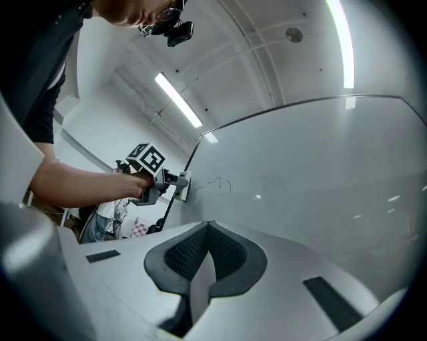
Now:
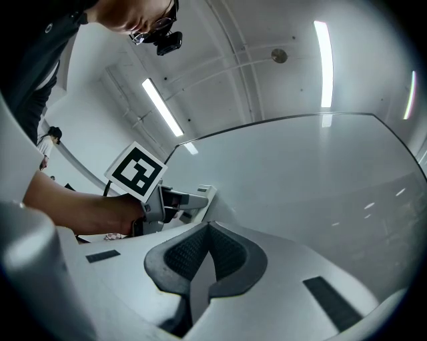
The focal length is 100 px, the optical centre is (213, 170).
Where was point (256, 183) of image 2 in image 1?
[303, 167]
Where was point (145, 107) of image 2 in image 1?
[160, 102]
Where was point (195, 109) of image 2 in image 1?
[212, 98]
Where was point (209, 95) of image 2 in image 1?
[224, 82]
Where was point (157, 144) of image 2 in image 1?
[176, 137]
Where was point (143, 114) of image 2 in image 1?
[159, 109]
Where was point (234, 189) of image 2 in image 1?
[280, 174]
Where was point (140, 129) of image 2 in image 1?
[158, 124]
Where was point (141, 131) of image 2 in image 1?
[159, 126]
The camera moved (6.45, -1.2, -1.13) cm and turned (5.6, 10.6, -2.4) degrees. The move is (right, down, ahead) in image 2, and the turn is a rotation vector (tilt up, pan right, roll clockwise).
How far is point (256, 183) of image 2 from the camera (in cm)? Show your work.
Match in image 1: (303, 167)
Lens distortion: too large to triangulate
Depth ≈ 23.7 cm
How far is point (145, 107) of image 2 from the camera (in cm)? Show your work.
Match in image 1: (160, 102)
Lens distortion: too large to triangulate
Depth ≈ 199.5 cm
